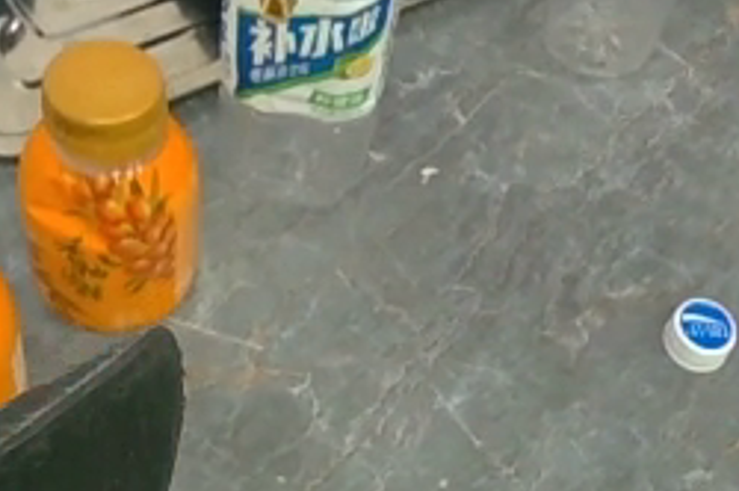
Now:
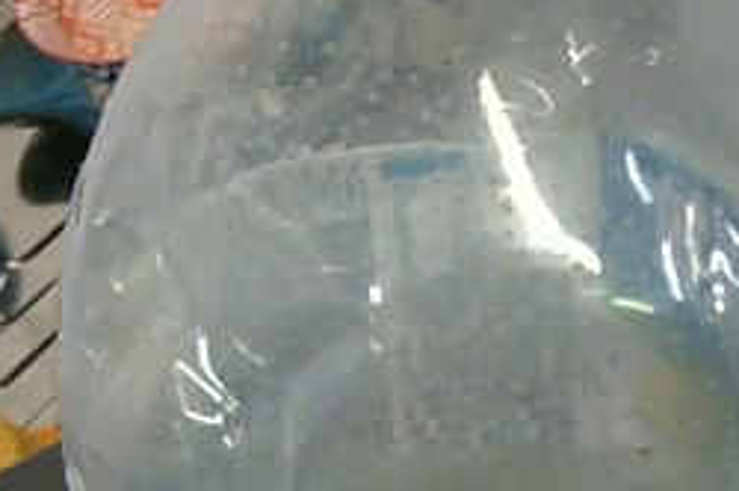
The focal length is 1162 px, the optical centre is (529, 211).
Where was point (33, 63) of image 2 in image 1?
out of view
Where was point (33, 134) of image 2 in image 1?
out of view
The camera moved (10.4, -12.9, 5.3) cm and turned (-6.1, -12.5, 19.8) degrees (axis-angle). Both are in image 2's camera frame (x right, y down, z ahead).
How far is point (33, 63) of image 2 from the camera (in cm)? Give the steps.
In image 1: out of view, so can't triangulate
Depth by eye ≈ 53.9 cm
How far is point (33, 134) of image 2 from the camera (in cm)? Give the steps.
In image 1: out of view, so can't triangulate
Depth by eye ≈ 57.4 cm
